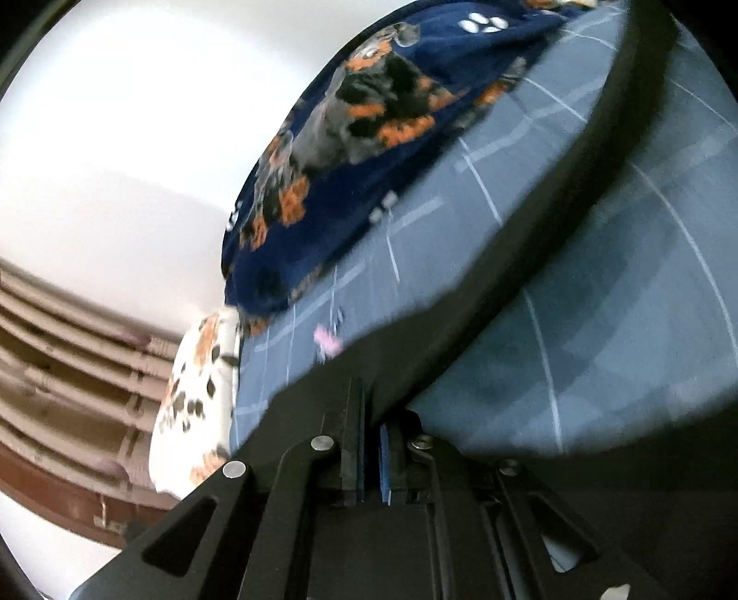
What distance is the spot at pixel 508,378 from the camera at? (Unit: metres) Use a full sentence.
From where the picture was taken, the spot at pixel 508,378 is about 0.163 m away.
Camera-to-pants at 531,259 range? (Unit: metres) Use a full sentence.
The distance between the lens and the pants at 531,259 is 0.116 m.
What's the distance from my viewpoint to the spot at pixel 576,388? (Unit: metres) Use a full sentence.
The spot at pixel 576,388 appears at a camera distance of 0.124 m.
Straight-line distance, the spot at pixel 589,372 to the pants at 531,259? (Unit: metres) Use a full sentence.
The spot at pixel 589,372 and the pants at 531,259 sit about 0.075 m from each other.
